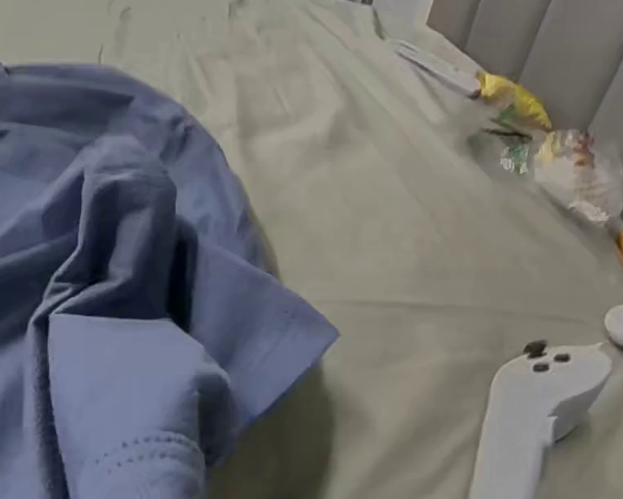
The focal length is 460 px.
Operator: How far is the spot at (x=391, y=235) from me, looking through this camera?
(1) 16 centimeters (2) 30 centimeters (3) 4 centimeters (4) 8 centimeters
Robot: (2)
Operator: Which one is deeper in the image, the spot at (x=529, y=311) or the spot at (x=414, y=412)?
(1) the spot at (x=529, y=311) (2) the spot at (x=414, y=412)
Robot: (1)
Operator: What's the difference between how far the spot at (x=208, y=126) is and how far the spot at (x=437, y=458) is from the camera?
(1) 27 centimeters (2) 12 centimeters
Robot: (2)
Operator: I'd like the distance from the camera to the spot at (x=148, y=139).
(1) 8 centimeters (2) 49 centimeters (3) 26 centimeters (4) 14 centimeters
Robot: (3)
